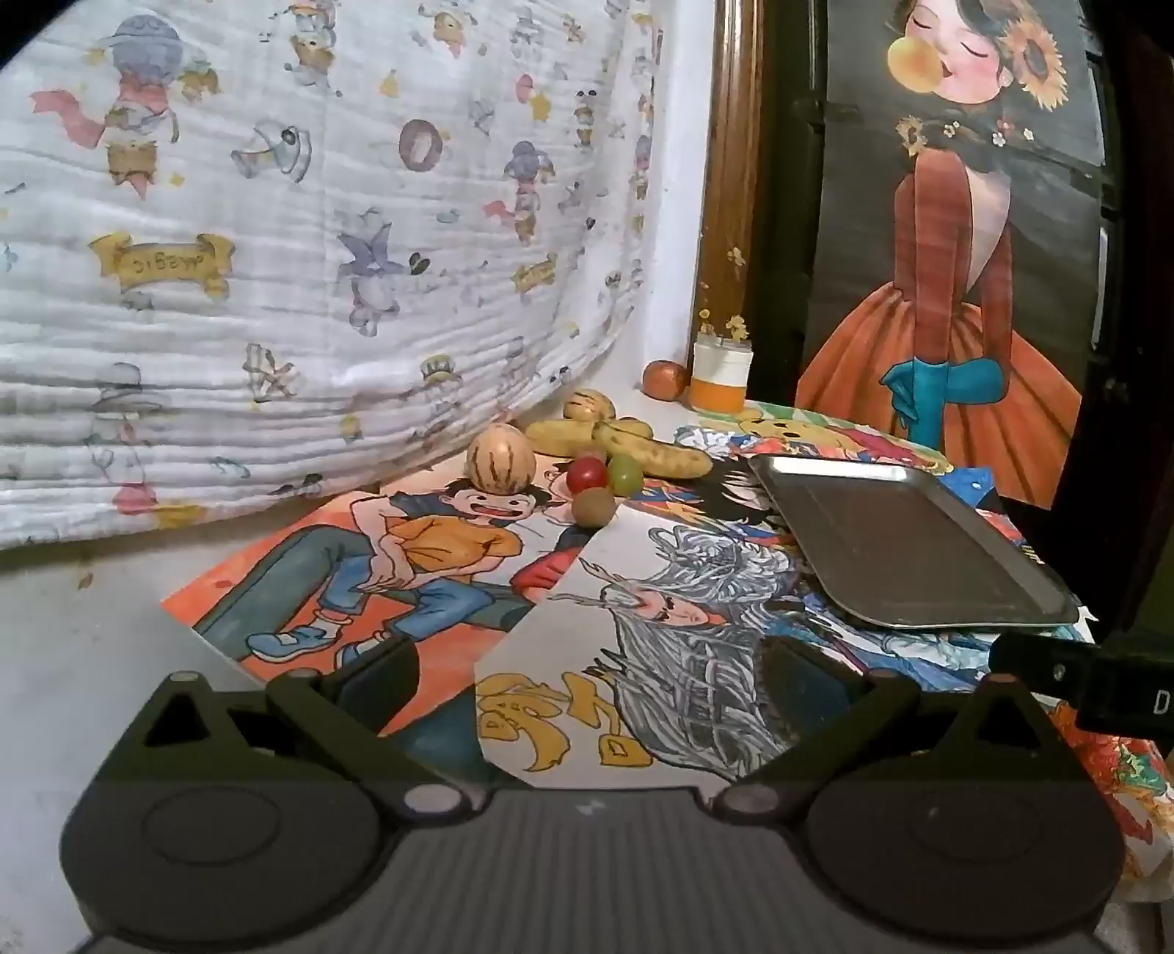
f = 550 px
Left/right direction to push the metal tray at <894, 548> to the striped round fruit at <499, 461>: left.
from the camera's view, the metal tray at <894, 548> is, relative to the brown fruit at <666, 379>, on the right.
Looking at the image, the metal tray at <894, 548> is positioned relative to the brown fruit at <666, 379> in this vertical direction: down.
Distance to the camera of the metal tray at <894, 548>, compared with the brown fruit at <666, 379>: closer.
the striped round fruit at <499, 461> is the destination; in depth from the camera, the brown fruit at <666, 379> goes closer
